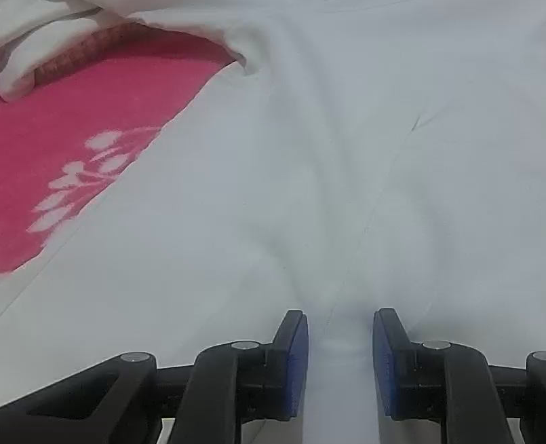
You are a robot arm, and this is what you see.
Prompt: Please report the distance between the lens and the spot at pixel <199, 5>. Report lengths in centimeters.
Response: ~31.7 centimeters

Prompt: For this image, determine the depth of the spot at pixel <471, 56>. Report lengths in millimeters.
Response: ~246 millimeters

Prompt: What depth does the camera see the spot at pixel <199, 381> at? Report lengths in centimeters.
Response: ~8.1 centimeters

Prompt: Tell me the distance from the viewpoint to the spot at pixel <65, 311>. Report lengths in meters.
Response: ~0.186 meters

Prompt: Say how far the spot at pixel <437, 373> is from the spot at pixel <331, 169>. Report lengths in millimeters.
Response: ~131 millimeters

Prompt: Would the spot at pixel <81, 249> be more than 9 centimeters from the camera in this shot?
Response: yes

